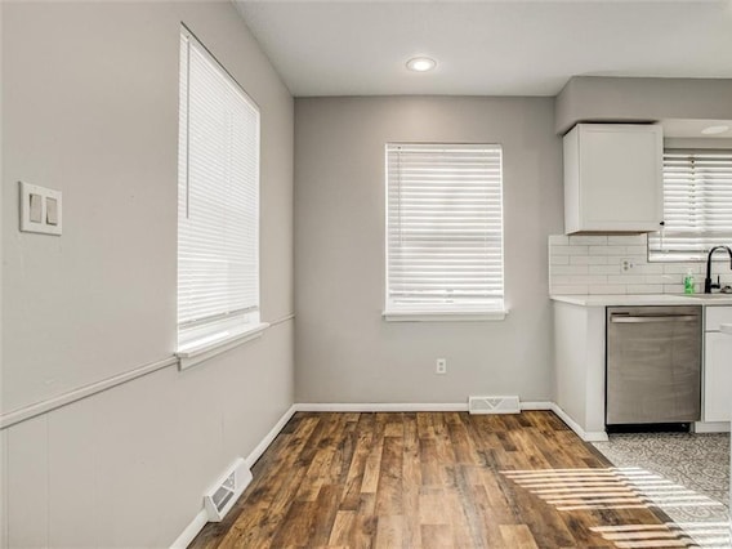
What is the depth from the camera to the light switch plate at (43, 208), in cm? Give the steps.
Opposite edges: (39, 185), (39, 233)
Physical size parallel to the image plane ≈ 11.8 cm
Size in the image = 233 − 185 = 48 px
Focal length ≈ 450 px
Depth = focal length × physical size / size in the image = 450 × 11.8 / 48 = 110.6 cm
